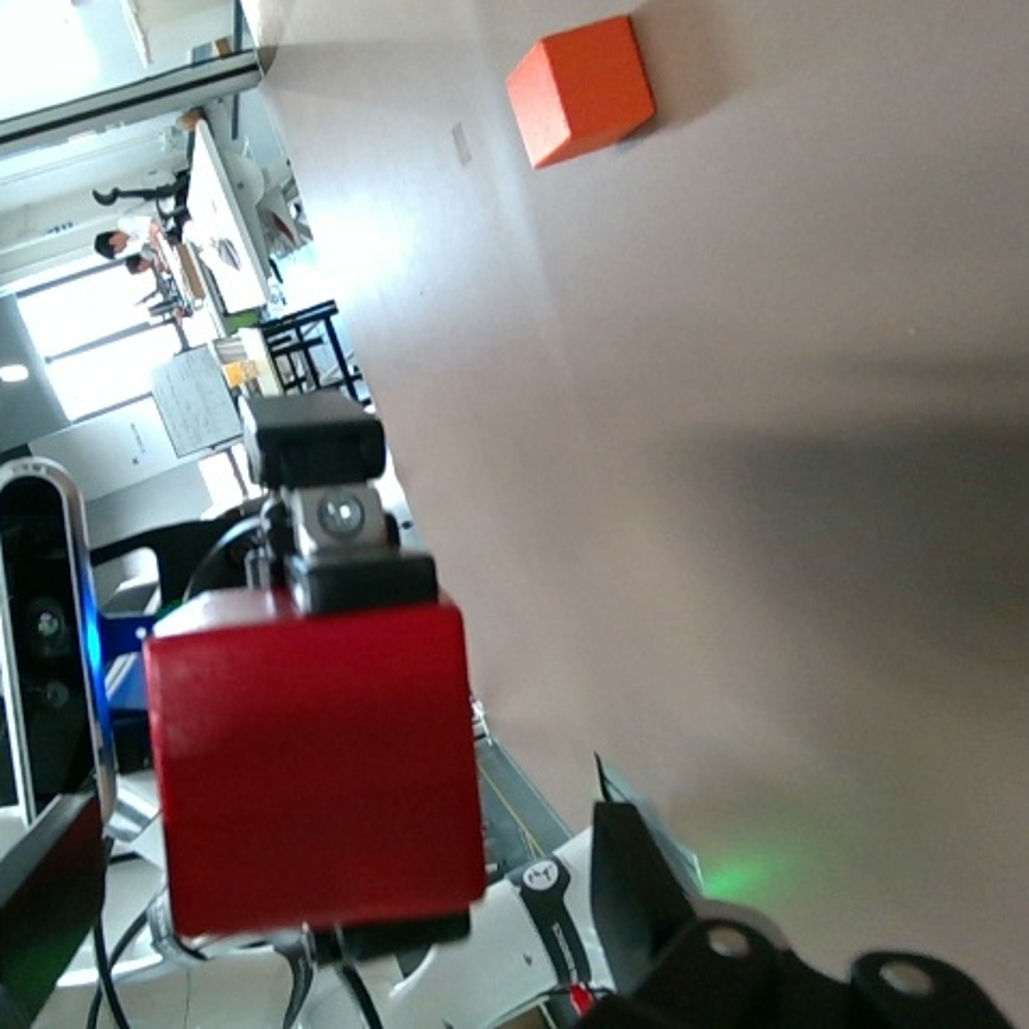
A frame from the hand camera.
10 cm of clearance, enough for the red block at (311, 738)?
Yes

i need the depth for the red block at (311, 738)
~5.4 in

